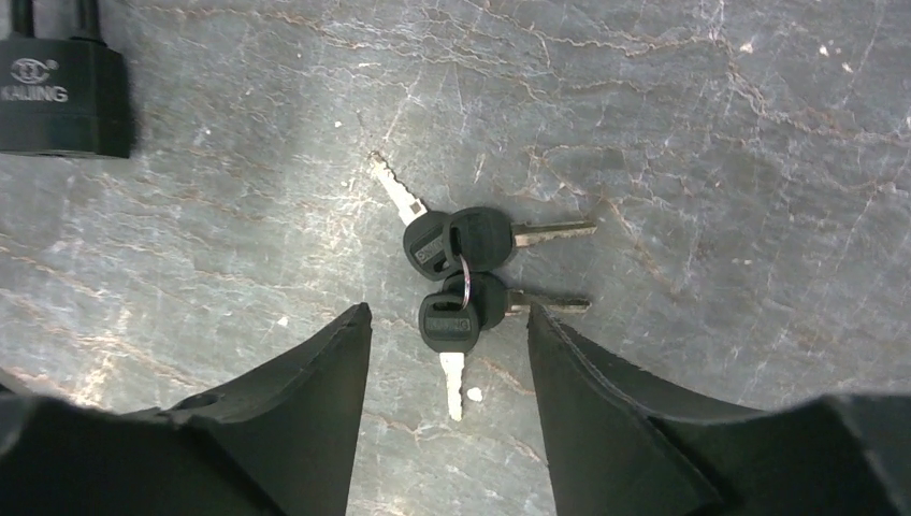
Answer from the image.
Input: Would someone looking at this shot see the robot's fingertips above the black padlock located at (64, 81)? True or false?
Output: false
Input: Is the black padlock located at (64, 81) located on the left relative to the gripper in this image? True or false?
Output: true
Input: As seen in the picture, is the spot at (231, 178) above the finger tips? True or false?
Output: true
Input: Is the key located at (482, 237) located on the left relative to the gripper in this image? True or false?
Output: false
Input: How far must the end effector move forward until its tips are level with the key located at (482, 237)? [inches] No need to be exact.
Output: 2 in
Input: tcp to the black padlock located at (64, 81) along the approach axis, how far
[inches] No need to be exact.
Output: 4 in
